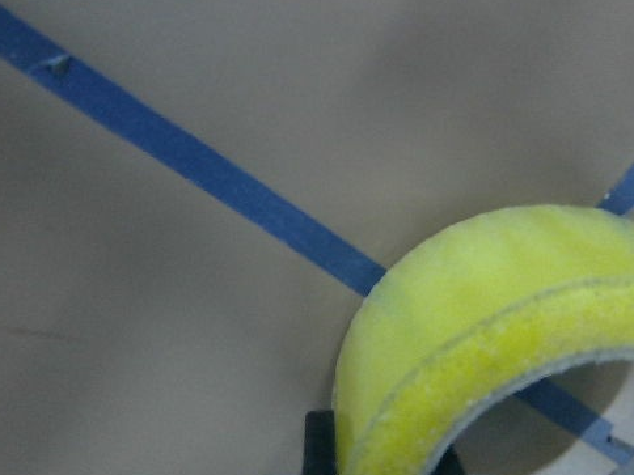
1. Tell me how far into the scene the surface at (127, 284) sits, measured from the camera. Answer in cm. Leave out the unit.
16.8
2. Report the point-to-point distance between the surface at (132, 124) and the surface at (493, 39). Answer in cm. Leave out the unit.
9.6
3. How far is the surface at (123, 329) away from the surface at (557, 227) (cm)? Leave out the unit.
11.8
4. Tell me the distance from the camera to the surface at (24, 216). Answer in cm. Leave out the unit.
15.9
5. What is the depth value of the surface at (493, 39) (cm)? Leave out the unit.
15.9
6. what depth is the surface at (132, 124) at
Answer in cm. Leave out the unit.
15.5
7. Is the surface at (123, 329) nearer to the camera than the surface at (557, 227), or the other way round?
surface at (557, 227)
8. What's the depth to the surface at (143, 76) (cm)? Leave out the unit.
15.2
